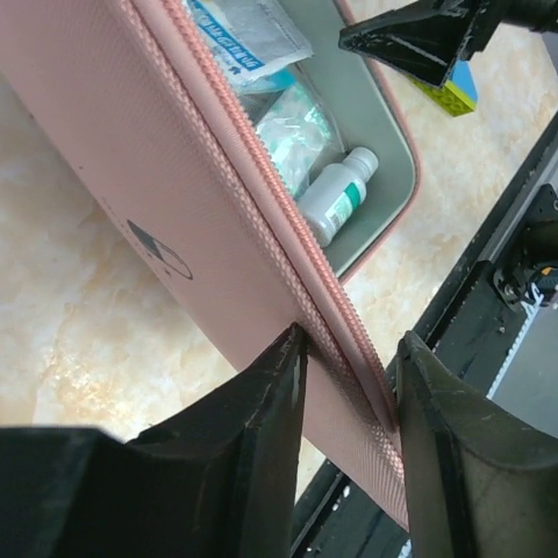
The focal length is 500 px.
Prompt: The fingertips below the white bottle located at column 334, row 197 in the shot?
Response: Yes

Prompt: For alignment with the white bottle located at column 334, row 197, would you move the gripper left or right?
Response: Left

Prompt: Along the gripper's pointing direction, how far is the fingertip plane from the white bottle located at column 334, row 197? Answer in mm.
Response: ~252 mm

